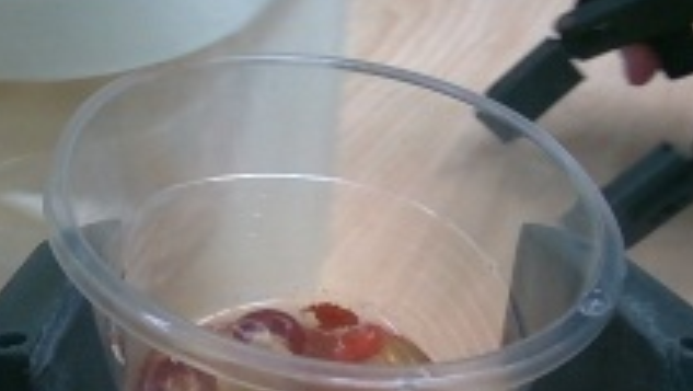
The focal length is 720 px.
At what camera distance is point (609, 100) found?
0.361 meters

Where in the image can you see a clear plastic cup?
(330, 353)

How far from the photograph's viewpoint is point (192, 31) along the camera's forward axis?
4.35 inches

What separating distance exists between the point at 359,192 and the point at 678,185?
136mm

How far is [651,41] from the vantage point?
0.927 ft

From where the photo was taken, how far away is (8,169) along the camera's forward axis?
119mm

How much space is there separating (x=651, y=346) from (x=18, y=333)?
66 mm

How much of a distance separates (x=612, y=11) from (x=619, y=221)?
85 millimetres

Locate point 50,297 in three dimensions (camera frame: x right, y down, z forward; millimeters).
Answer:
(-34, 12, 77)

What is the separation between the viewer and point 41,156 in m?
0.113

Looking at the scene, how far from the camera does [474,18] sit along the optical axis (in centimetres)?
43.6

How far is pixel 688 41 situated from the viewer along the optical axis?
28.1 centimetres

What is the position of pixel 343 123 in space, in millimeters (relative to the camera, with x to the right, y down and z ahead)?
(-1, -12, 125)

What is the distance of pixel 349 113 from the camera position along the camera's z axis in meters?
0.124
